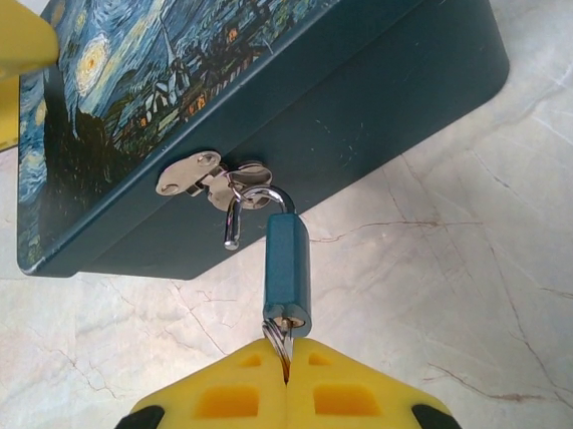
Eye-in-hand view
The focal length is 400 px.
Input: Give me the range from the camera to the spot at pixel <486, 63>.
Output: The depth is 4.4 in.
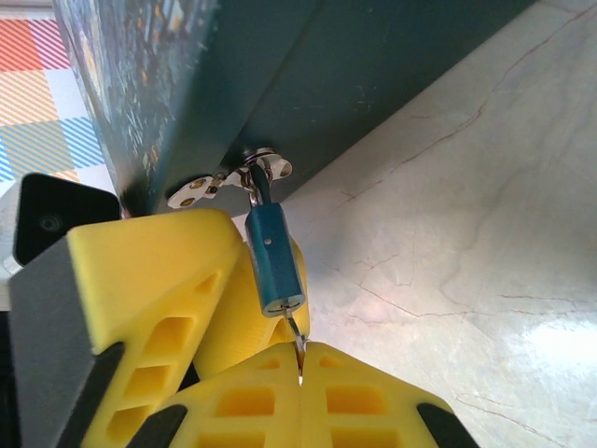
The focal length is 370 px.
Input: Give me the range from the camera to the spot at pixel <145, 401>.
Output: The depth is 3.3 in.
